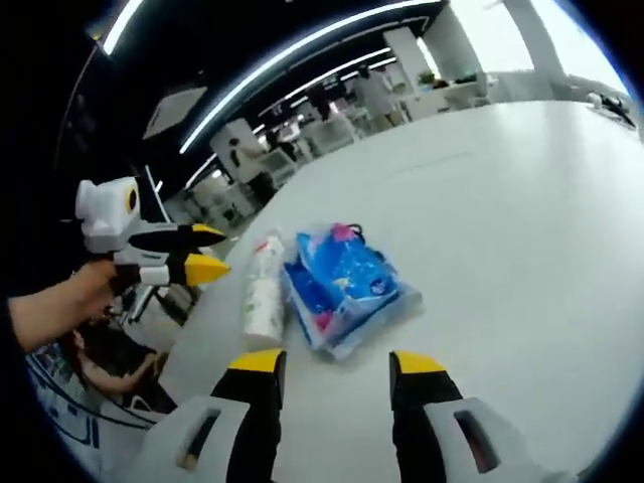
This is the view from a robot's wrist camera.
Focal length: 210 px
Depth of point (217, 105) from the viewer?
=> 3.0 meters from the camera.
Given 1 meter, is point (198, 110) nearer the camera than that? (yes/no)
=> no
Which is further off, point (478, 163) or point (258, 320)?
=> Point (478, 163) is farther.
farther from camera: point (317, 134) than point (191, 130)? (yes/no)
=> no
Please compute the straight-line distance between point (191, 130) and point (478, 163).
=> It comes to 5.0 meters.
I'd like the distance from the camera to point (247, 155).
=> 2.7 meters, roughly.
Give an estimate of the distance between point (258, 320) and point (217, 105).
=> Approximately 4.6 meters.
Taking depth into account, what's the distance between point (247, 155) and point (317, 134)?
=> About 1.1 meters.
